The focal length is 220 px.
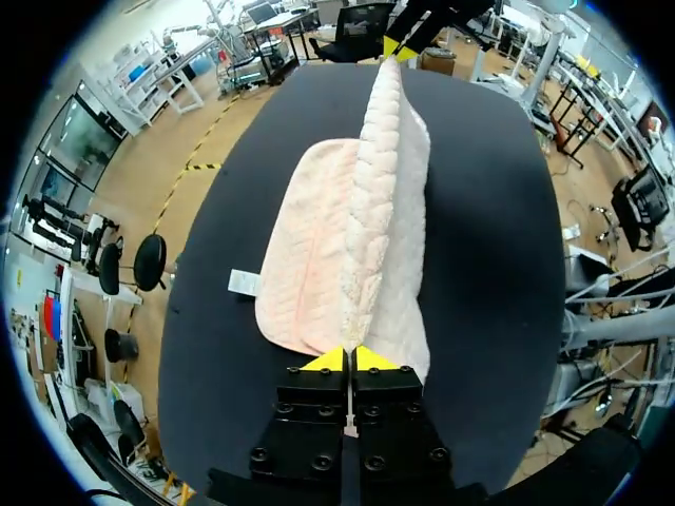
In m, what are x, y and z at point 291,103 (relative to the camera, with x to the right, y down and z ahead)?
(-0.124, -0.359, 0.408)

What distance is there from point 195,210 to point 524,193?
1.65 meters

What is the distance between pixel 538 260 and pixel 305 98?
0.57m

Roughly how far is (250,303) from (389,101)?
29.5 cm

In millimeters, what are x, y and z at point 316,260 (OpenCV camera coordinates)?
(-39, 0, 297)

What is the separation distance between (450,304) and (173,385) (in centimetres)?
47.3

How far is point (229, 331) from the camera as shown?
286 mm

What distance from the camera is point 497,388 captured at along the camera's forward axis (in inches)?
8.91

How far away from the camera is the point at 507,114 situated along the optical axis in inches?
13.94

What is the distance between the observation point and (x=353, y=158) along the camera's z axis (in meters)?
0.33

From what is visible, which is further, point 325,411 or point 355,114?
point 355,114

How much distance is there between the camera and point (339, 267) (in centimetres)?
29.2

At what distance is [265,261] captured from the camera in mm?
303

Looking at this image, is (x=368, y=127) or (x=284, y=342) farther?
(x=284, y=342)

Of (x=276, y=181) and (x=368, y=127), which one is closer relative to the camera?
(x=368, y=127)

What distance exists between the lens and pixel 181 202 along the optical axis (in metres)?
1.28

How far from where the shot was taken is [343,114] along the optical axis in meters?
0.38

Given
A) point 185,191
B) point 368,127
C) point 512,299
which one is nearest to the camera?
point 368,127

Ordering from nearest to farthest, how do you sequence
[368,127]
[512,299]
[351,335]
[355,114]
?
[351,335] → [368,127] → [512,299] → [355,114]

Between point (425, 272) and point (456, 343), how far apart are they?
0.10 m

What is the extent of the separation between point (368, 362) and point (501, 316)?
268 millimetres

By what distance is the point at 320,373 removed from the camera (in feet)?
0.27

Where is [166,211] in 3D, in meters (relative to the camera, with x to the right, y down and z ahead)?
(-1.390, -0.382, 1.284)
